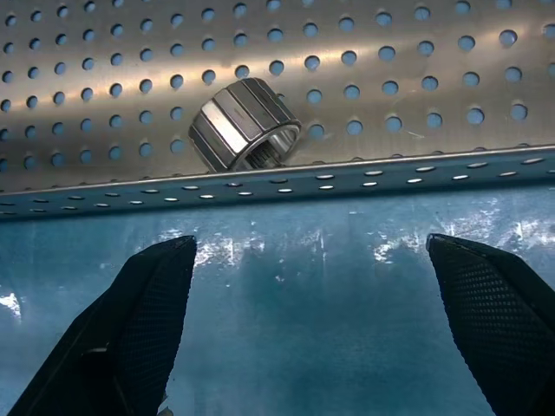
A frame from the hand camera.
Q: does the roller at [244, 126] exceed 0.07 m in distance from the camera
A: Yes
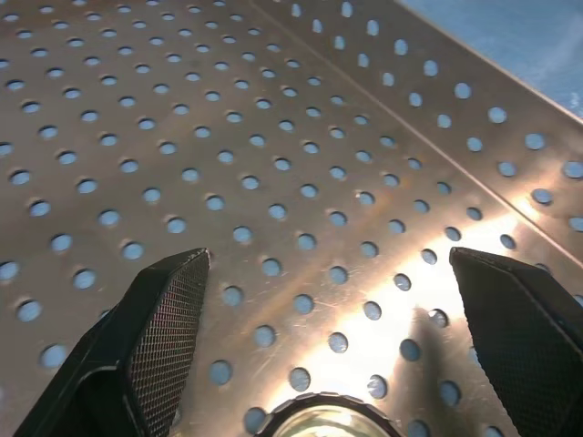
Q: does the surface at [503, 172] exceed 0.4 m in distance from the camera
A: No
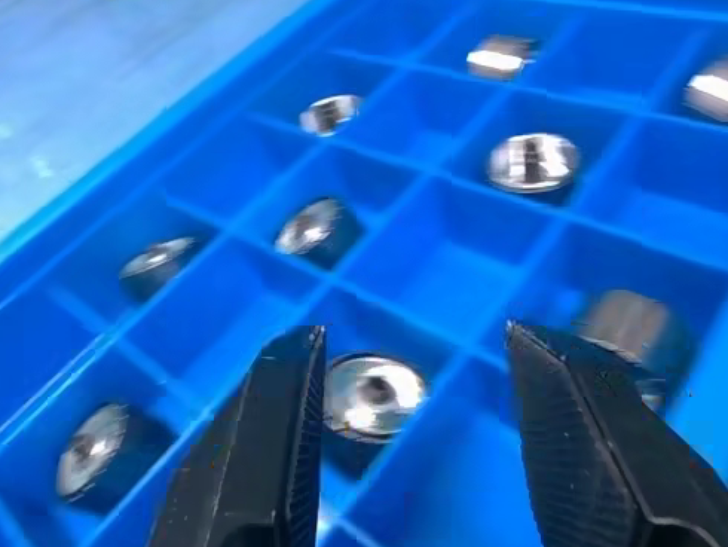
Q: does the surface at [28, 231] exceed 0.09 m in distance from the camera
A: Yes
